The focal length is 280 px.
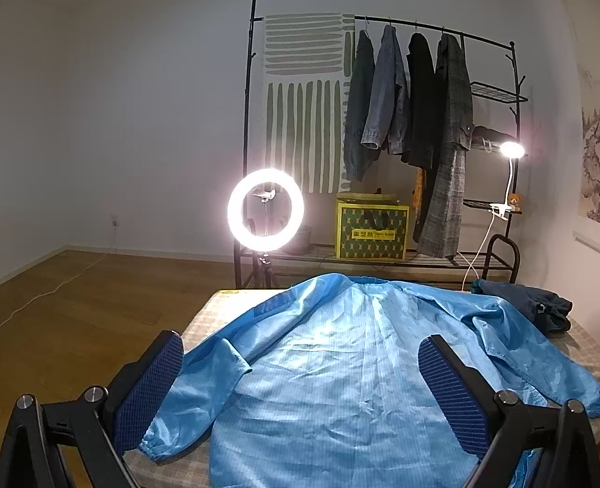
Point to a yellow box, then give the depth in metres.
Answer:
[372,232], 1.295 metres

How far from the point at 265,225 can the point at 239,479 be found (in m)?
0.748

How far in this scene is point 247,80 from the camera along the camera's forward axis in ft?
4.097

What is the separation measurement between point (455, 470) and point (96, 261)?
2.488 m

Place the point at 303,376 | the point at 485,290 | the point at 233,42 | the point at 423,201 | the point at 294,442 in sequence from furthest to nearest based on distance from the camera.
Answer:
the point at 233,42, the point at 423,201, the point at 485,290, the point at 303,376, the point at 294,442

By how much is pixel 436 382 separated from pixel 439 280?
5.886 ft

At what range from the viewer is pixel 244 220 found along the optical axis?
882 mm

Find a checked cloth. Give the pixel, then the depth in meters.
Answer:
(205, 318), 0.740 meters

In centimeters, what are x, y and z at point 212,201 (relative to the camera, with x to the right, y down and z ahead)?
(-57.5, -28.0, 181.3)

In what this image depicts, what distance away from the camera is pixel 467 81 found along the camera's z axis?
36.37 inches

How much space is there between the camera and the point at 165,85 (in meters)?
1.618

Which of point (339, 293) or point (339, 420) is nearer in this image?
point (339, 420)

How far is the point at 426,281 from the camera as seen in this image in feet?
5.512

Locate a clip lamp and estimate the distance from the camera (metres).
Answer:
[511, 150], 0.937 metres

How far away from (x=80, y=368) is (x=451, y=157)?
1778 mm

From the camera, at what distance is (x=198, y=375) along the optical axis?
508mm

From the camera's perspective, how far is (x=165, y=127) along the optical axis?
1.710 metres

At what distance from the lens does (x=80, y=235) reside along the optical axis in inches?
81.57

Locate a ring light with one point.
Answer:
(266, 209)

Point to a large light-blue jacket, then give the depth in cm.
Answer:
(343, 387), 47.4 cm

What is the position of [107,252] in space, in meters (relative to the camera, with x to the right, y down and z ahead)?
(-1.662, 0.060, 2.060)

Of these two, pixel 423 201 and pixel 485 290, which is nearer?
pixel 485 290
